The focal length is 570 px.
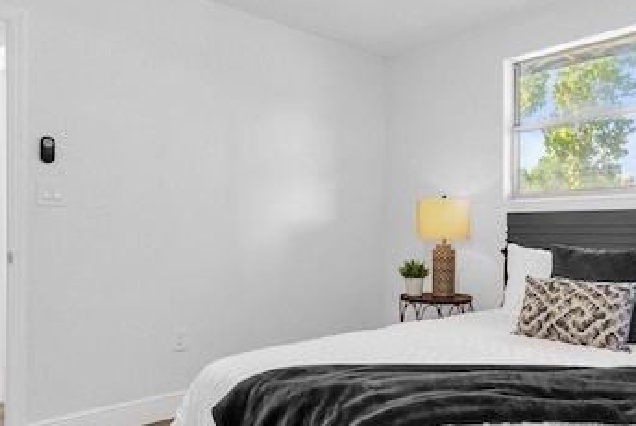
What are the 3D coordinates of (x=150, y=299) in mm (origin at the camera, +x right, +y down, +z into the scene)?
(-967, 512, 3496)

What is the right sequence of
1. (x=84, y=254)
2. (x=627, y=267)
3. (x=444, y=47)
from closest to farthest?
(x=627, y=267)
(x=84, y=254)
(x=444, y=47)

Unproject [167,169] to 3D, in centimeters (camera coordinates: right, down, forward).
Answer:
(-89, -26, 358)

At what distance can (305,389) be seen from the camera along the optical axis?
1.68 meters

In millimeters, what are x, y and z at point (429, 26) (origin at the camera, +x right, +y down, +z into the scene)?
(811, -1324, 4001)

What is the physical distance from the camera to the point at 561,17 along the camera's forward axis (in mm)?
3422

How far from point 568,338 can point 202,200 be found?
236cm

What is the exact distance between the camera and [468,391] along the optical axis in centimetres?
150

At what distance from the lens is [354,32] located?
4.19 meters

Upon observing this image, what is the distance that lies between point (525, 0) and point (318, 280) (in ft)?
7.85

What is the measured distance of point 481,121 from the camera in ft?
12.9

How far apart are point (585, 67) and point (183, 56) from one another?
2.52 meters

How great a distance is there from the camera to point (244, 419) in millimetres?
1805

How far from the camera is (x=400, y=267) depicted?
14.0 feet

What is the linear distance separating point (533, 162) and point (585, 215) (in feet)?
2.12

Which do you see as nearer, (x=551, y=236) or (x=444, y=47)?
(x=551, y=236)

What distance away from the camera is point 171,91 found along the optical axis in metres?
3.60

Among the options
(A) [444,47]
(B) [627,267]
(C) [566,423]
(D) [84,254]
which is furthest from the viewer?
(A) [444,47]

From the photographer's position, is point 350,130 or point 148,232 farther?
point 350,130

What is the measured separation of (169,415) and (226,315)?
0.68m

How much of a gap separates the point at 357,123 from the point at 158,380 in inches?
93.5

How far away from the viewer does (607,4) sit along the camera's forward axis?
316cm

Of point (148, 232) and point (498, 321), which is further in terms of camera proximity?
point (148, 232)
